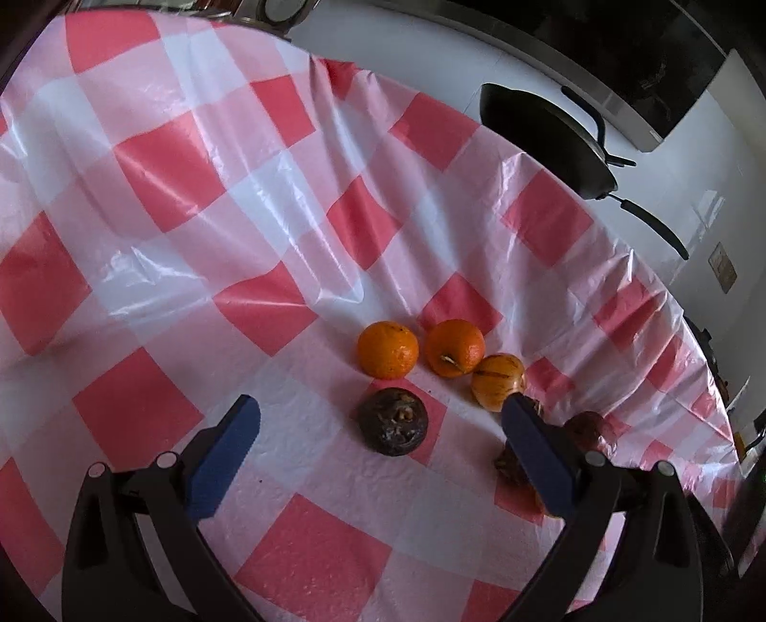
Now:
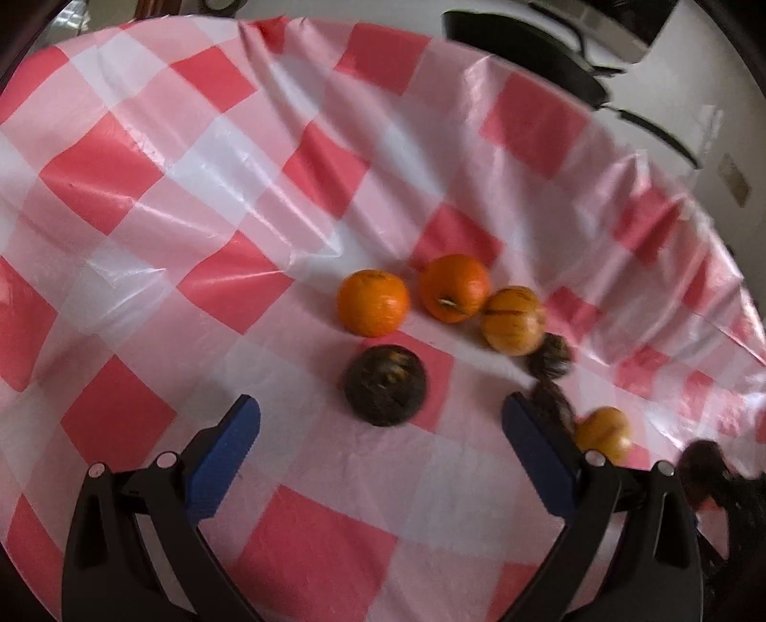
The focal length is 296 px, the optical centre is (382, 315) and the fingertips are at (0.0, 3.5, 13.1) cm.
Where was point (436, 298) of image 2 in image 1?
[439, 355]
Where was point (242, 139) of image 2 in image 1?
[300, 178]
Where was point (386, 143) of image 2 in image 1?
[419, 211]
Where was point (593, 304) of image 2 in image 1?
[569, 376]
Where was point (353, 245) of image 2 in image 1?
[371, 295]
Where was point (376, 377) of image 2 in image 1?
[390, 413]
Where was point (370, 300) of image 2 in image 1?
[390, 348]
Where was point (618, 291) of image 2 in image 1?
[592, 367]
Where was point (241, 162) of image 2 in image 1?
[294, 199]
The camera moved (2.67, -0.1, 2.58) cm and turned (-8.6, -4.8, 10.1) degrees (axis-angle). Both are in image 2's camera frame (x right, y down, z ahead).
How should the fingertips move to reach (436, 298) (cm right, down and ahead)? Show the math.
Same point in image 1: (439, 355)
Lens distortion: small
Without the rotation = (439, 355) rotated by (8.6, 4.8, -10.1) degrees = (467, 298)
Shift in x = 467 - 436 = 31 px
Pixels from centre = 467 - 382 = 85 px
Depth = (focal length · move right - pixels from centre · move ahead) / shift = (296 · 2.67 - 85 · 2.58) / 31 = (790.32 - 219.3) / 31 = 571.02 / 31 = 18.4 cm
Right of the camera = (x - centre x) · depth / focal length = (436 - 382) · 18.4 / 296 = 3.4 cm
Down from the camera = (y - centre y) · depth / focal length = (298 - 315) · 18.4 / 296 = -1.1 cm
Offset = (right, down, depth) - fingertips = (3.4, -1.1, 18.4) - (0.0, 3.5, 13.1) = (3.4, -4.6, 5.3) cm
Between the fingers? no
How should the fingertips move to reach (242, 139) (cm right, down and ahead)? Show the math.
Same point in image 1: (300, 178)
Lens distortion: too large to triangulate
Estimated depth ≈ 14.6 cm
Right of the camera ≈ -8.8 cm
Down from the camera ≈ -11.0 cm
Offset = (right, down, depth) - fingertips = (-8.8, -11.0, 14.6) - (0.0, 3.5, 13.1) = (-8.8, -14.5, 1.5) cm
Between the fingers? no
